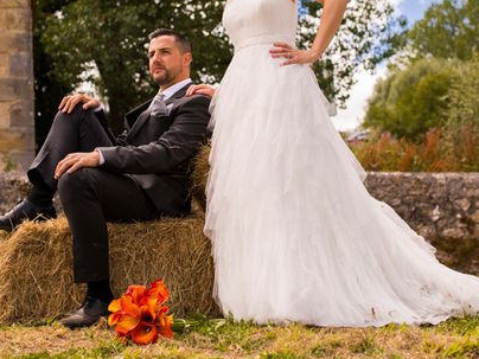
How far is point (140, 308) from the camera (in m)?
3.742
